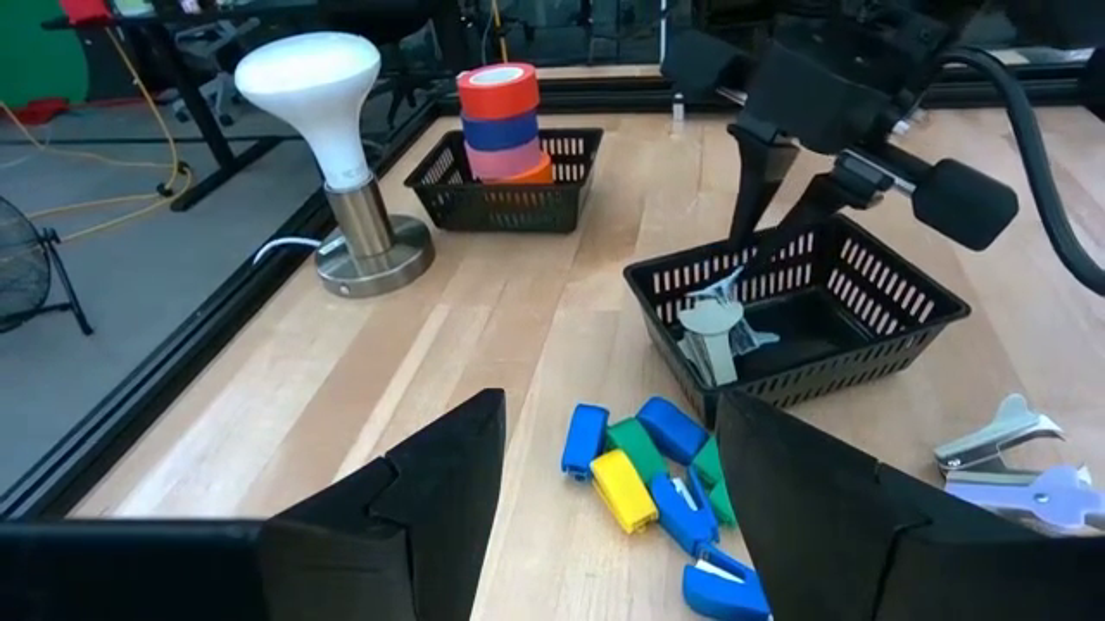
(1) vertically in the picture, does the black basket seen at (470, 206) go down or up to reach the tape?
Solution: Up.
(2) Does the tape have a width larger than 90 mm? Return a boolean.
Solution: False
